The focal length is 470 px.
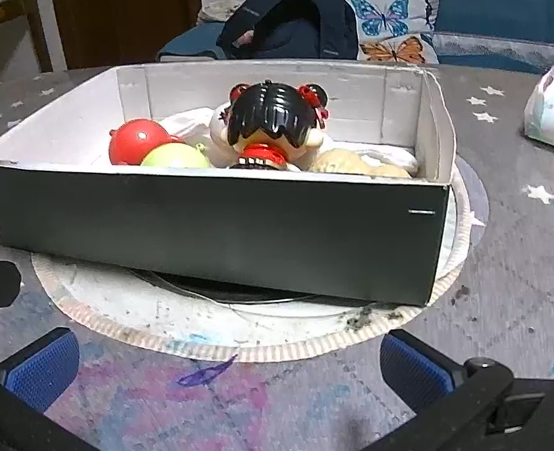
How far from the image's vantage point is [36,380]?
9.7 cm

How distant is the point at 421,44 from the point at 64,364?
1626 mm

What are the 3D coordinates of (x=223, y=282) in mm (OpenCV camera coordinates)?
(-30, 32, 260)

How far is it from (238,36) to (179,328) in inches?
45.93

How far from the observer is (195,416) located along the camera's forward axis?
0.186 meters

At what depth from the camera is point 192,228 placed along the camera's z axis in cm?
23.3

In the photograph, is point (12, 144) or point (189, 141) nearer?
point (12, 144)

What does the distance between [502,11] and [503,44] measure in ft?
0.447

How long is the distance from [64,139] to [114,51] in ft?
7.973

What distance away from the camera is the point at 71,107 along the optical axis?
34.8cm

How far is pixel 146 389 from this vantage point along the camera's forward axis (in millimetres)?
197

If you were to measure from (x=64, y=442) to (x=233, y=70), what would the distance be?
0.357 meters

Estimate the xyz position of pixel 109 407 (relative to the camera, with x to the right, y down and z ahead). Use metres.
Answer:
(-0.074, 0.083, 0.189)

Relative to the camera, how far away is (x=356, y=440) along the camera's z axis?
0.566 ft

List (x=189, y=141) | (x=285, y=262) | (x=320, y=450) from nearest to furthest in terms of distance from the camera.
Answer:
(x=320, y=450) < (x=285, y=262) < (x=189, y=141)

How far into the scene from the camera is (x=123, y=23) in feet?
7.634

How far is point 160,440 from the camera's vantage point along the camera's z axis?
0.577 ft

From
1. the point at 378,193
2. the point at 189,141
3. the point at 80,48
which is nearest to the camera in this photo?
the point at 378,193

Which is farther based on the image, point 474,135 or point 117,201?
point 474,135

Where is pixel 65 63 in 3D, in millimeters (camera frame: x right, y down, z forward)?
(-1187, -925, 2345)

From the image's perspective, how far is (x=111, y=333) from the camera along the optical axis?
227 mm

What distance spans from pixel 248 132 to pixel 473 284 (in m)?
0.158

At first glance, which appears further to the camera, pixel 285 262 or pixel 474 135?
pixel 474 135
